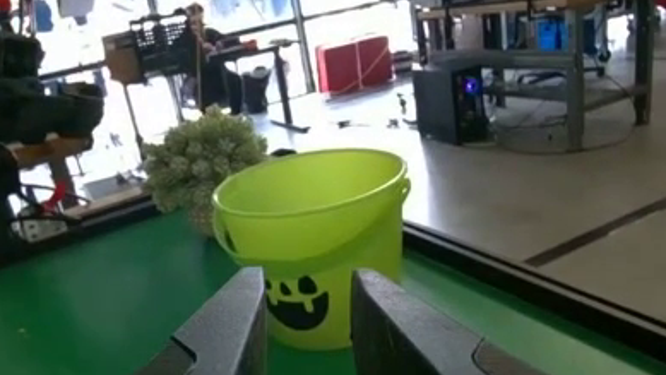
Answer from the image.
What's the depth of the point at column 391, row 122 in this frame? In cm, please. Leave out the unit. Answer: 324.0
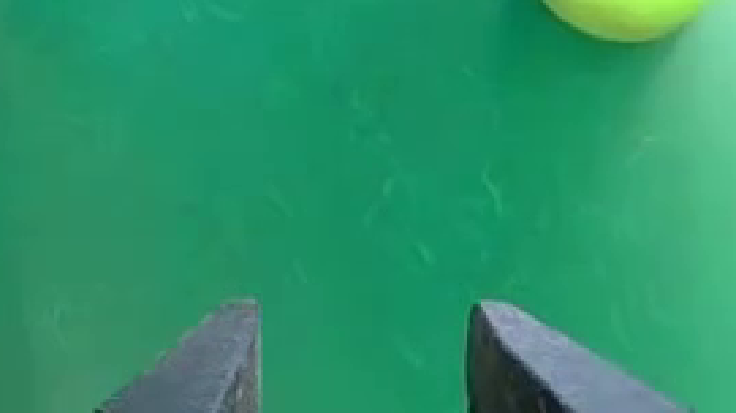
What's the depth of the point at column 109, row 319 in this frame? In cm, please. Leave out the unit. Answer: 40.1
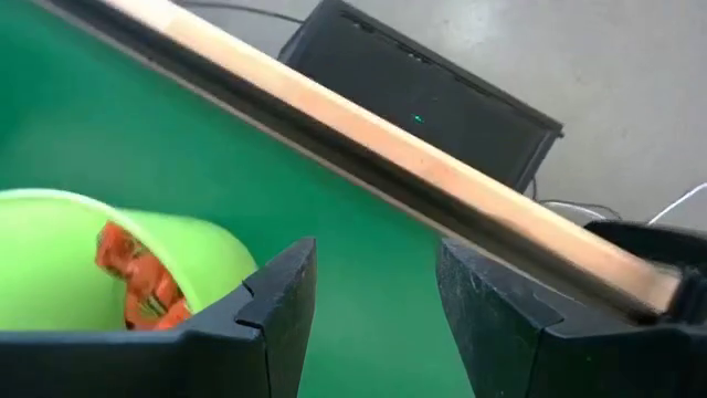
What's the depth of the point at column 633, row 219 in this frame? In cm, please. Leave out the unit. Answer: 100.3
